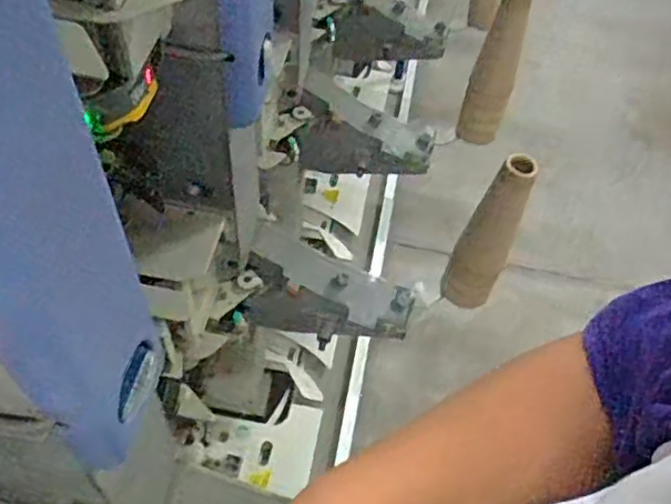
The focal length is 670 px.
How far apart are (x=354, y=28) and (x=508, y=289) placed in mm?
761

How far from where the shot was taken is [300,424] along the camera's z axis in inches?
48.74

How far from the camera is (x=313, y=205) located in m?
1.49

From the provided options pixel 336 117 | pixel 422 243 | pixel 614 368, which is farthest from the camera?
pixel 422 243

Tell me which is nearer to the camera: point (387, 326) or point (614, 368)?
point (614, 368)

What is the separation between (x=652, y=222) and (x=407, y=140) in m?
1.05

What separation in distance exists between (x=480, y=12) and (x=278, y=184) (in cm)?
54.4

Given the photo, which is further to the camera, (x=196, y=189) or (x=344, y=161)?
(x=344, y=161)

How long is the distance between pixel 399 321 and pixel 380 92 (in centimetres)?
102.5

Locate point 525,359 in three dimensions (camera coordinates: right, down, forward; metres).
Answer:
(0.114, 0.064, 0.402)

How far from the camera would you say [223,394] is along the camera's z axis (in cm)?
124.4

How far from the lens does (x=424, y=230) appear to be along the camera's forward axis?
181.3cm

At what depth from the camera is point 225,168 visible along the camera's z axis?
70.1 cm

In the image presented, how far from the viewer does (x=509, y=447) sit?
382 millimetres

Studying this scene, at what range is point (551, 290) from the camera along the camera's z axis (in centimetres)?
168.5

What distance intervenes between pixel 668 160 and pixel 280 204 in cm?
116.1

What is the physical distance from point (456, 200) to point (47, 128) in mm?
1638

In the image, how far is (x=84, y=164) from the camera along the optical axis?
1.010 feet

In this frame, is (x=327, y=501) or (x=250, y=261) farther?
(x=250, y=261)

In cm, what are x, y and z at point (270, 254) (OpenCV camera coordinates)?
(-8.4, 0.2, 87.9)

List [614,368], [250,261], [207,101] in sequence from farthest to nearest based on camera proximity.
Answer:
[250,261] > [207,101] > [614,368]

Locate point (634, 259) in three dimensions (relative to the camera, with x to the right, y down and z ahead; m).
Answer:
(0.822, 0.019, 1.808)

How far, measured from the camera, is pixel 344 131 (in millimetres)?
1090
